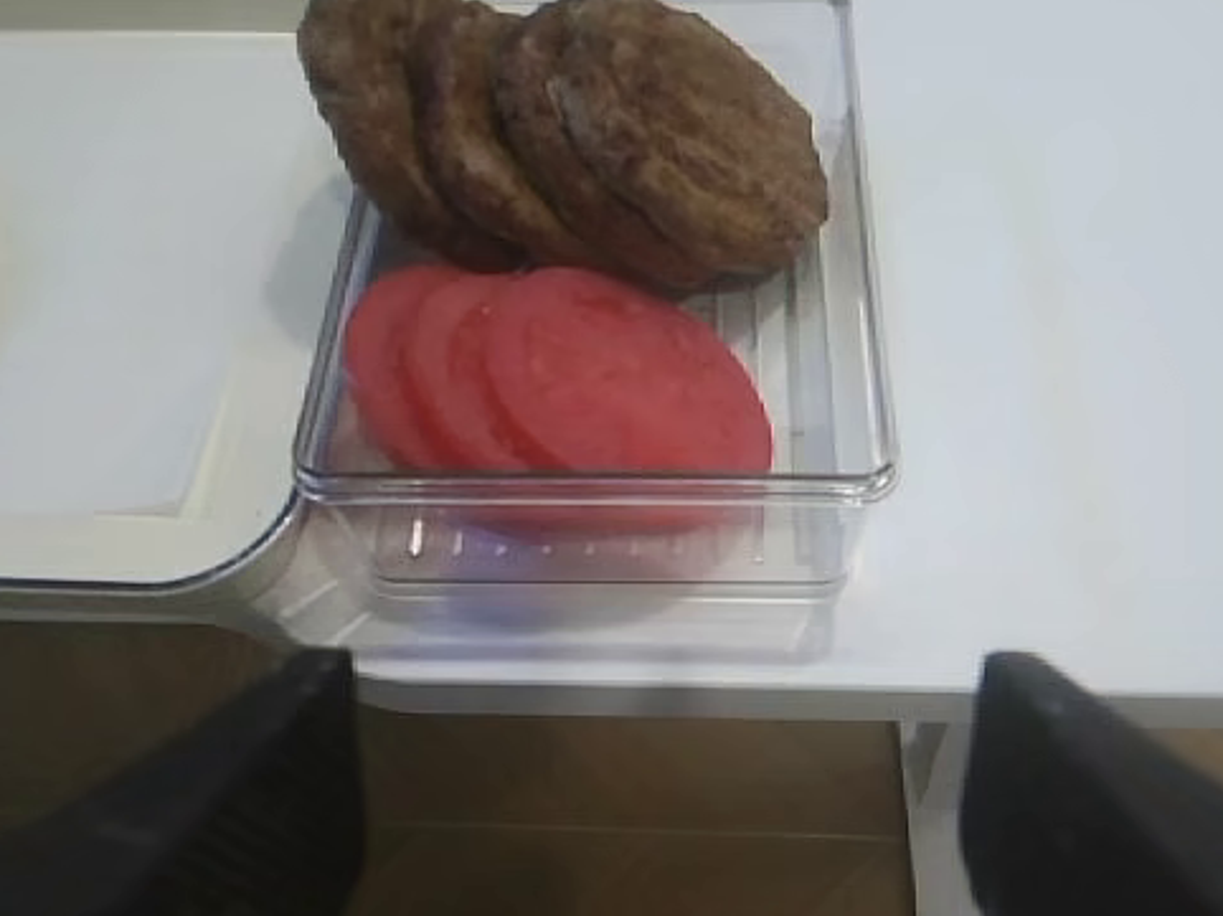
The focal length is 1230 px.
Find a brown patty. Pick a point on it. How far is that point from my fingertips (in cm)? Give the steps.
Where the fingertips would meet: at (664, 740), depth: about 12.2 cm
Brown patty: at (676, 117), depth: about 34.5 cm
Ahead = object depth - fingertip depth = 34.5 - 12.2 = 22.3 cm
Right of the fingertips: about 0.2 cm
Down from the fingertips: about -12.8 cm
Distance = sqrt(ahead^2 + right^2 + down^2) = sqrt(22.3^2 + 0.2^2 + (-12.8)^2) = 25.7 cm
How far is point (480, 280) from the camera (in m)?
0.319
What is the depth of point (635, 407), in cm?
30.8
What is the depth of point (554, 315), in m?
0.316
